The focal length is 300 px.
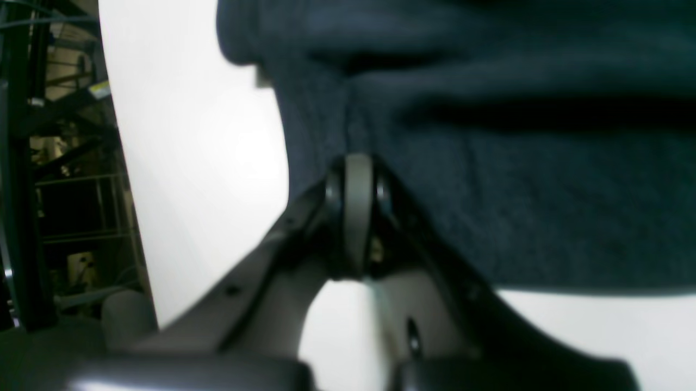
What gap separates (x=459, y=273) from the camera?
68 mm

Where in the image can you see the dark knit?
[516, 189]

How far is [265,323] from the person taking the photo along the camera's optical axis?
6.3 cm

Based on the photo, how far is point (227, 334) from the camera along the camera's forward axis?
0.051 metres

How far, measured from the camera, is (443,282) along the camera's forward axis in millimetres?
65

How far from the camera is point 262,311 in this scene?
6.1 centimetres

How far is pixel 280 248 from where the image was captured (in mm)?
74

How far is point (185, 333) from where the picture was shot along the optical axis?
2.02 inches

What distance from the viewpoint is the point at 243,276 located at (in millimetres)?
65

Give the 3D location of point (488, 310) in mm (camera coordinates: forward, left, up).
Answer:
(58, -26, -22)
